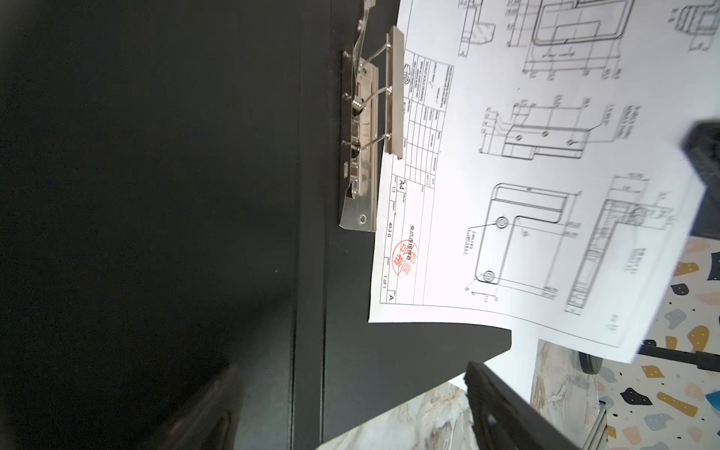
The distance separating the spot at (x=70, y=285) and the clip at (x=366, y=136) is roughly 13.5cm.
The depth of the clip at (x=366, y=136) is 14.7cm.
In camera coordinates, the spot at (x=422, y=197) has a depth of 17.4cm.
